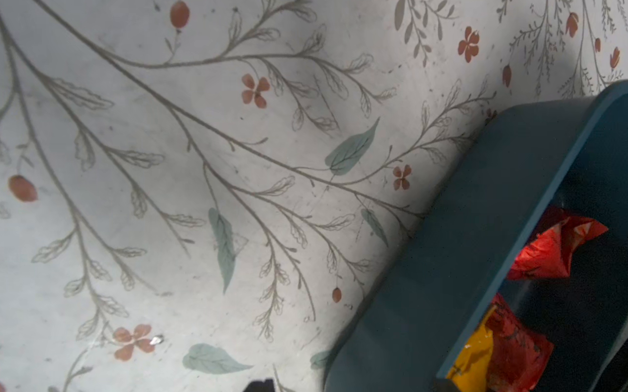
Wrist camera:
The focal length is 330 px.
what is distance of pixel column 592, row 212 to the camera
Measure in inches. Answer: 9.0 in.
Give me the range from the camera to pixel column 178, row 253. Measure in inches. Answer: 5.3 in.
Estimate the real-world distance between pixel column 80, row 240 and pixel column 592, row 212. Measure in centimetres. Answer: 31.1 cm.
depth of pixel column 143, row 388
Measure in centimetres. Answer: 13.8 cm.
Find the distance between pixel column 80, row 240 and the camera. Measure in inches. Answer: 4.7 in.
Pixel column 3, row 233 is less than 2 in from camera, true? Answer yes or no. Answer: No.
